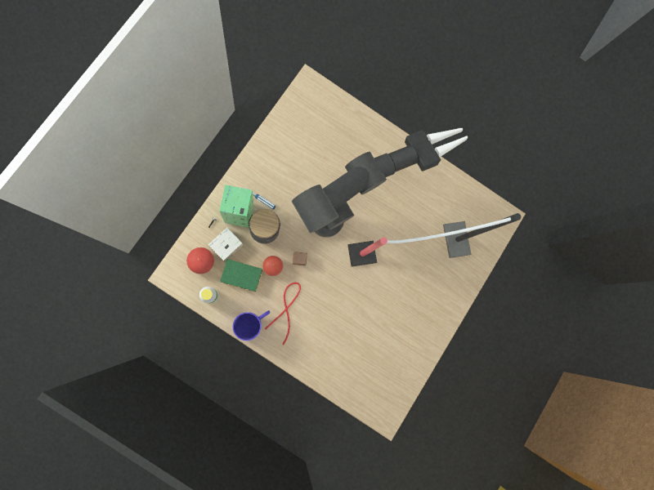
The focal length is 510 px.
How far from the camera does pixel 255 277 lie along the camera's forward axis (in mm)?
1483

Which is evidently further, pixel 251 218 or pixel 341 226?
pixel 341 226

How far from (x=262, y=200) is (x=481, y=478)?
1763 millimetres

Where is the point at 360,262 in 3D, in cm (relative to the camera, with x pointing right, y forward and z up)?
(10.0, 154.9, -5.3)

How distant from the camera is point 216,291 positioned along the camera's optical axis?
145.8 cm

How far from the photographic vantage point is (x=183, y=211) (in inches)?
94.54

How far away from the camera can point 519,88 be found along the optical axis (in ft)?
8.825

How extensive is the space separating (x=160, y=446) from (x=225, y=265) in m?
0.523

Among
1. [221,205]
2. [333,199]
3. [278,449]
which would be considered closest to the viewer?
[333,199]

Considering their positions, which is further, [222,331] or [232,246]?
[222,331]

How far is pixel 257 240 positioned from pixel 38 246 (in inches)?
53.76

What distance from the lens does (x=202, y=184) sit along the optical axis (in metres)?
2.428

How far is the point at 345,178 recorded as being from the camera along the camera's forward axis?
1.241m

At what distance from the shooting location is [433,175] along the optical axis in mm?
1629

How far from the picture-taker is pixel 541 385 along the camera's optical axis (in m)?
2.499

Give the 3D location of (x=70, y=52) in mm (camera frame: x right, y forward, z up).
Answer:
(-1214, 2434, 912)

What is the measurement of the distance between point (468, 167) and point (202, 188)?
131.8 centimetres
